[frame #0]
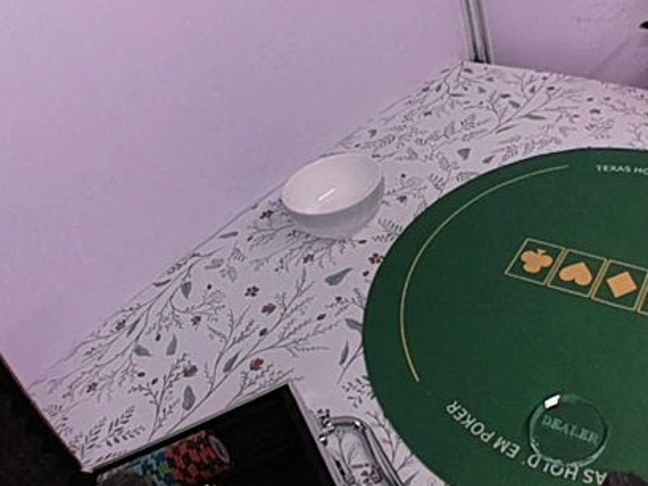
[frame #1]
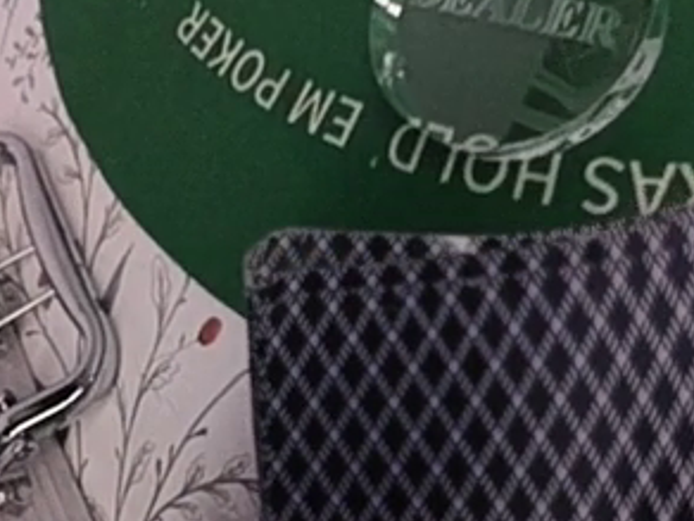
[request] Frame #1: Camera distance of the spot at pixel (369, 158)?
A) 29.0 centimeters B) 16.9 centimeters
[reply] B) 16.9 centimeters
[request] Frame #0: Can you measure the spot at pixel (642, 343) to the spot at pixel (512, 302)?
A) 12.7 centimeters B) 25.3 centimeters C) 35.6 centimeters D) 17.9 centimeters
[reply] A) 12.7 centimeters
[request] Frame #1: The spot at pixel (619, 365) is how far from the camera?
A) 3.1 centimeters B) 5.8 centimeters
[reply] B) 5.8 centimeters
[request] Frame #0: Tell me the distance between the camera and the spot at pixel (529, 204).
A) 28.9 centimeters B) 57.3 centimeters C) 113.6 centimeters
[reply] B) 57.3 centimeters
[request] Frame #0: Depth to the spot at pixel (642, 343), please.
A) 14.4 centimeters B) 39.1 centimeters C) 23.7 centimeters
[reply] B) 39.1 centimeters
